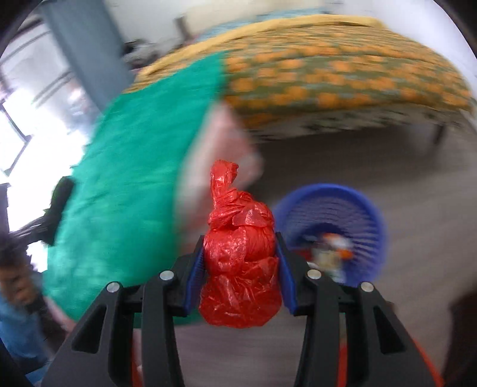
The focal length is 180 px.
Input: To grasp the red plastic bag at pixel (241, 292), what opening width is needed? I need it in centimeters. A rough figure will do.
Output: 4 centimeters
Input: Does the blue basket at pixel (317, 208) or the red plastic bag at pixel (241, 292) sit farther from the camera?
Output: The blue basket, it's more distant.
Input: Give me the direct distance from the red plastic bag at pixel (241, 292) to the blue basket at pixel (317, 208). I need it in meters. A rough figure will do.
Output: About 0.42 meters.
